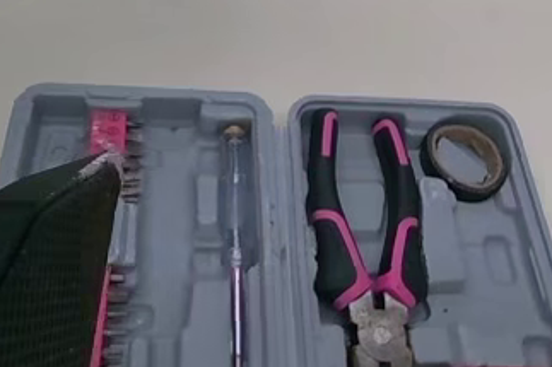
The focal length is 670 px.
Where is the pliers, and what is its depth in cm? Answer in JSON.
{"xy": [376, 304], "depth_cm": 28.2}
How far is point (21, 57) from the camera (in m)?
0.345
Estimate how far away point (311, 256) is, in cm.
28.6
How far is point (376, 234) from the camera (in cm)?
30.4
